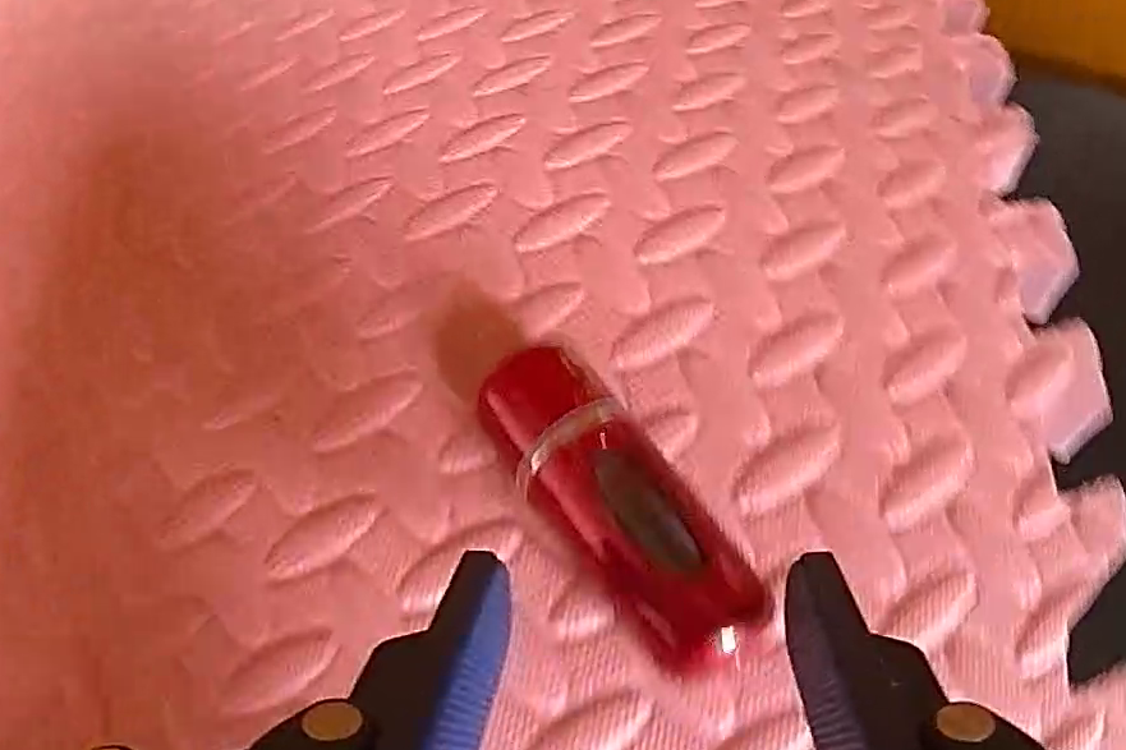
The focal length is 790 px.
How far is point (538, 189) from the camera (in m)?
0.21
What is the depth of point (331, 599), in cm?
14.8
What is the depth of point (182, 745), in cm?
12.7
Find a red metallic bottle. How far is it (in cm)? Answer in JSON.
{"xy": [588, 470], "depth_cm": 13.8}
